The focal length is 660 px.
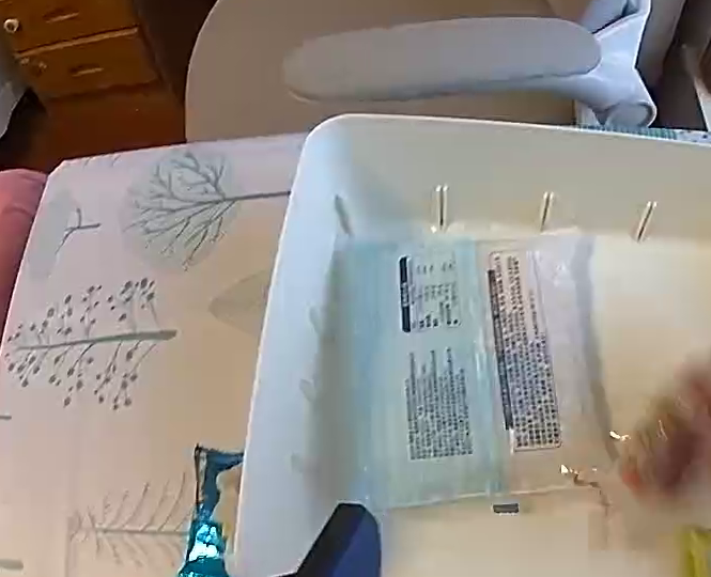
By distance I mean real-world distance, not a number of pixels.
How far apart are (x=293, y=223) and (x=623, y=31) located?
16.61 inches

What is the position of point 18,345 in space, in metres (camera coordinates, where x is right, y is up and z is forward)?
(-0.232, -0.031, 0.405)

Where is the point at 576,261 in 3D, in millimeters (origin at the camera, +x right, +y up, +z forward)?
(126, 17, 364)

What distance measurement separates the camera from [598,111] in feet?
1.79

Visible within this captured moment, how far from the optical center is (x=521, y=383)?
12.25 inches

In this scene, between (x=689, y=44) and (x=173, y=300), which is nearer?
(x=173, y=300)

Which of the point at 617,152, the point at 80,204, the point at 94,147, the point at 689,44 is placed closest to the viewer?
the point at 617,152

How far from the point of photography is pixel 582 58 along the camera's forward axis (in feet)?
1.48

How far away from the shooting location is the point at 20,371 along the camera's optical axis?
396 mm

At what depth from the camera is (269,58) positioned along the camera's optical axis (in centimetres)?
76.4

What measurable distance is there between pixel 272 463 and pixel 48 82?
4.521 ft

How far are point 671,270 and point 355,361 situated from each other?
196mm

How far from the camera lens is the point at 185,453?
1.166ft

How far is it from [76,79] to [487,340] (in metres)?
1.34

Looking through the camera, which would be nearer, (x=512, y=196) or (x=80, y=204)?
(x=512, y=196)

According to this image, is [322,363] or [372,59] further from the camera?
[372,59]

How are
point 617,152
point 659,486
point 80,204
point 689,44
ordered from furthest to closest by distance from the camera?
point 689,44
point 80,204
point 617,152
point 659,486

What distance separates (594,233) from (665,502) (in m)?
0.17

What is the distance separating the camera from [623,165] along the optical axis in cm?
32.4

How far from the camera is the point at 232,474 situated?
324 mm

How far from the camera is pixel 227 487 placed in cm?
31.9

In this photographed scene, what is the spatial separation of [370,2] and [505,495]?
2.238 ft

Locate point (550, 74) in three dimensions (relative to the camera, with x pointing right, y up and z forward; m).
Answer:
(0.132, 0.157, 0.444)
